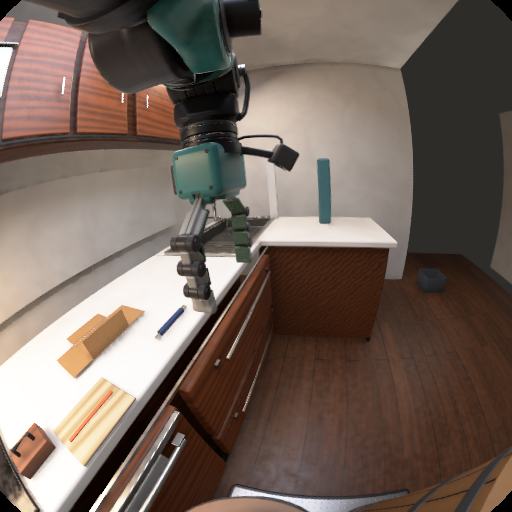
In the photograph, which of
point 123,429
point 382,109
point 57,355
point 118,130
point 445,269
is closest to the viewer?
point 123,429

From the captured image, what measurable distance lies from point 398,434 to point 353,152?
2551mm

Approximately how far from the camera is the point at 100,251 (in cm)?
129.0

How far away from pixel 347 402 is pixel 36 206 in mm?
2311

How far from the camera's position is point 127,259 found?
1643 millimetres

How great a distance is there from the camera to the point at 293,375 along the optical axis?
4.334ft

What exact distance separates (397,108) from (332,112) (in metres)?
0.814

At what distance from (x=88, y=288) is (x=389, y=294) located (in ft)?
9.704

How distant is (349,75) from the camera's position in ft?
5.206

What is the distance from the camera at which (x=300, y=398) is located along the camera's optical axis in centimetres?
112.9

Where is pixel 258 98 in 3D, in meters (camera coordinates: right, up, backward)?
(0.029, 1.853, -1.981)

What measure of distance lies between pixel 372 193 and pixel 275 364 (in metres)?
2.044

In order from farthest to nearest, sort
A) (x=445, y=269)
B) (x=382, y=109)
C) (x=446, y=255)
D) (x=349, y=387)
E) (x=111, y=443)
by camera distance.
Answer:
(x=446, y=255) → (x=445, y=269) → (x=382, y=109) → (x=349, y=387) → (x=111, y=443)

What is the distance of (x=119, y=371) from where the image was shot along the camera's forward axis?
0.411 metres

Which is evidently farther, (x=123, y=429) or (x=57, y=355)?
(x=57, y=355)

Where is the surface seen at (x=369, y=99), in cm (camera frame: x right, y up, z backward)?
(127.9, 176.4, -164.8)

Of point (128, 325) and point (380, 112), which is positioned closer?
point (128, 325)

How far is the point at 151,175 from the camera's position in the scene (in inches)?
70.08

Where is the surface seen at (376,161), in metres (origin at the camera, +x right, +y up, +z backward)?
(1.355, 1.063, -1.920)

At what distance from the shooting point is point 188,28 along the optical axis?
0.195ft

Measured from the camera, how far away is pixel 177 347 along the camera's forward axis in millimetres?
517

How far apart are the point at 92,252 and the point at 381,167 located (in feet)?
9.477
